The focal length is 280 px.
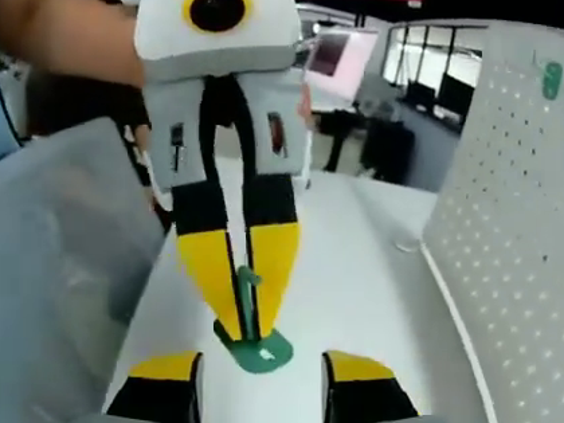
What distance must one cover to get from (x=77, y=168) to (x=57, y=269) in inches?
4.08

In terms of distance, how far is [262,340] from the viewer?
0.107m

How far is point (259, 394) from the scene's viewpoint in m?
0.207

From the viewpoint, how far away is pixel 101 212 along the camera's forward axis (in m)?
0.256

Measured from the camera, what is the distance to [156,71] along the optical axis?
11.7 cm

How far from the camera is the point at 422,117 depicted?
7.263ft

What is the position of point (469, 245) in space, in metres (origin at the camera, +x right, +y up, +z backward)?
(0.247, -0.041, -0.314)

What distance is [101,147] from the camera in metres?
0.264

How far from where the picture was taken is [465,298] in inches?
11.79

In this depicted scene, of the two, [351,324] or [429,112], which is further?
[429,112]

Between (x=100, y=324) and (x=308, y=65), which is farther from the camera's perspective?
(x=308, y=65)

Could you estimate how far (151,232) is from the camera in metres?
0.331

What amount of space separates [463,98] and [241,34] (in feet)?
9.703

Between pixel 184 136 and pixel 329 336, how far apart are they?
24.0 centimetres

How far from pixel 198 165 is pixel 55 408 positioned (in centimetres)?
22.5

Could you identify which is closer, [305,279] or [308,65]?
[305,279]

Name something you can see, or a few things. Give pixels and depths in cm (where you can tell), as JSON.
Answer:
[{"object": "white table", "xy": [364, 251], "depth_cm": 40.2}, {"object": "white perforated mounting plate", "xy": [552, 278]}]

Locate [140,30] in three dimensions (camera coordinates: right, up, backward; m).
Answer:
(-0.061, 0.082, -0.096)
